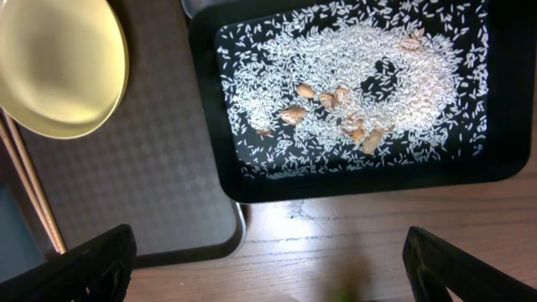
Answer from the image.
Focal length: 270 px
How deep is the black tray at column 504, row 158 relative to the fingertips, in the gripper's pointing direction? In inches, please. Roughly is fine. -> 6 in.
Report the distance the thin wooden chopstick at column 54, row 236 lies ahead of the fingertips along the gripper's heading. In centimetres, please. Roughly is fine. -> 22 cm.
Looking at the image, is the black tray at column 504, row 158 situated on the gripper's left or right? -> Right.
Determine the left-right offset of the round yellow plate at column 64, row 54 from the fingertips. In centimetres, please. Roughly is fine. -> Left 23 cm.
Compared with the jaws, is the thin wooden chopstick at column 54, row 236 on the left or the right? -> Left.
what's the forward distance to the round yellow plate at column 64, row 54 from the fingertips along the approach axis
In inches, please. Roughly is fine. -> 10 in.
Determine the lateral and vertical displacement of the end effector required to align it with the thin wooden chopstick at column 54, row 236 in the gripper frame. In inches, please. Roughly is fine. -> Left 12 in, down 8 in.
